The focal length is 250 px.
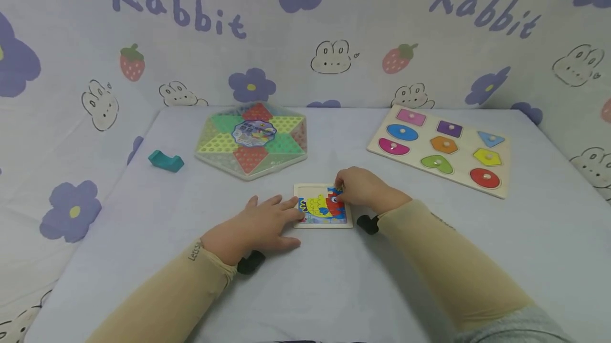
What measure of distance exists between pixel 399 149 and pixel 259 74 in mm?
400

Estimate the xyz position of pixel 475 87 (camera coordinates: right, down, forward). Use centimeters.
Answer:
(46.5, -24.7, 66.1)

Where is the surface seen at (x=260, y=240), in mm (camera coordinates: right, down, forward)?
(-60, 116, 374)

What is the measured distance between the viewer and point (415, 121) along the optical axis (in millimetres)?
658

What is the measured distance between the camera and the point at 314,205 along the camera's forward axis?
486 mm

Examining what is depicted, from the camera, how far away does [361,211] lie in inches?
18.11

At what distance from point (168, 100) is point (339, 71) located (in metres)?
0.469

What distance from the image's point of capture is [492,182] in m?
0.526

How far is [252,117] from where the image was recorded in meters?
0.646

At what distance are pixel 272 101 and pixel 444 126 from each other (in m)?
0.462

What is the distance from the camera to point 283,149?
57.5cm

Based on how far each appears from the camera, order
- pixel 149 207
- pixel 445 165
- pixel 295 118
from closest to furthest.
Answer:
pixel 149 207
pixel 445 165
pixel 295 118

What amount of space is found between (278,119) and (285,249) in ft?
1.226

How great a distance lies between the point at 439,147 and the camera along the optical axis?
1.956 ft

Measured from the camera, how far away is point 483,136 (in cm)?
62.6

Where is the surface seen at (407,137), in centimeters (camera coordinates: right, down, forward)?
(26.3, -9.1, 61.4)

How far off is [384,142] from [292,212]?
0.316 metres

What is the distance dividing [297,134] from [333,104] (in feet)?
0.569

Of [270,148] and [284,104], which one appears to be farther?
[284,104]

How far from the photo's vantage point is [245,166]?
53.6 cm

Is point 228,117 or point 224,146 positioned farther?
point 228,117

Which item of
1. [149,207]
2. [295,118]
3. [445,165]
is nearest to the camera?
[149,207]
